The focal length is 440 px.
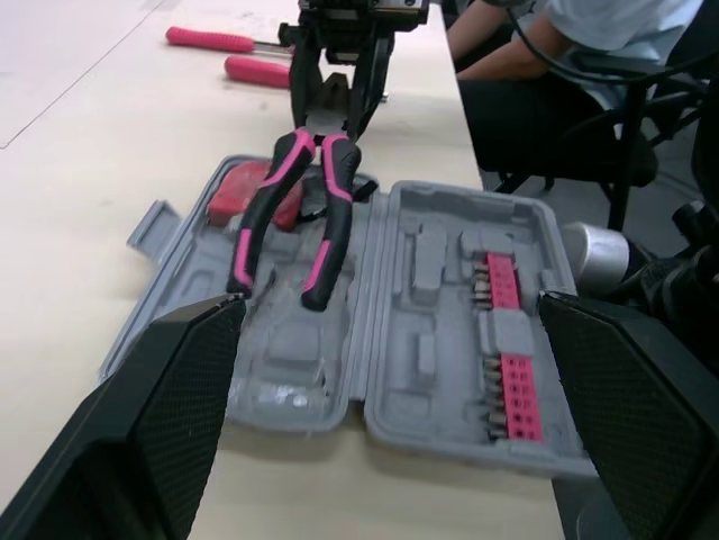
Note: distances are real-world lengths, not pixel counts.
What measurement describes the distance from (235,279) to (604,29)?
924 mm

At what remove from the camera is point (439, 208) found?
0.318 metres

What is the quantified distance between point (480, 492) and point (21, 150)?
411mm

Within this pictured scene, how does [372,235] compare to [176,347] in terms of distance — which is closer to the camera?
[176,347]

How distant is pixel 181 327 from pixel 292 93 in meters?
0.216

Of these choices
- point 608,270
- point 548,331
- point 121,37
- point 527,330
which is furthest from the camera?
point 121,37

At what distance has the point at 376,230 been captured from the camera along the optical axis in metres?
0.287

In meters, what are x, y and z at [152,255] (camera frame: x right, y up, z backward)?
(-0.121, 0.007, -0.258)

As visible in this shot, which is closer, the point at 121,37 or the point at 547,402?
the point at 547,402

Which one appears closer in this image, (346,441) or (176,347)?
(176,347)

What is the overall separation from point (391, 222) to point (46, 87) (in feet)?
1.231

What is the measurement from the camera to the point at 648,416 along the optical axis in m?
0.063

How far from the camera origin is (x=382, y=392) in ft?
0.705

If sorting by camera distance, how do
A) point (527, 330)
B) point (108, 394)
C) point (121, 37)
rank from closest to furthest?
1. point (108, 394)
2. point (527, 330)
3. point (121, 37)

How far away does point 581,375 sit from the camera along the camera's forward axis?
0.083m

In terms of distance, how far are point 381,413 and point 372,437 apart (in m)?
0.017

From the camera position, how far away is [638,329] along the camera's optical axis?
0.070 metres

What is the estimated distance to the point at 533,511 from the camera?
195 millimetres

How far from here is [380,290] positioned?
25.3 cm

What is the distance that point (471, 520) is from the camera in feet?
0.629

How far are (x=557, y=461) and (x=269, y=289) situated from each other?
17.1cm

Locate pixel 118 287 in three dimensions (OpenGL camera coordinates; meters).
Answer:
(-0.145, -0.012, -0.265)

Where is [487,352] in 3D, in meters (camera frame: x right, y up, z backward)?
(0.068, -0.046, -0.236)
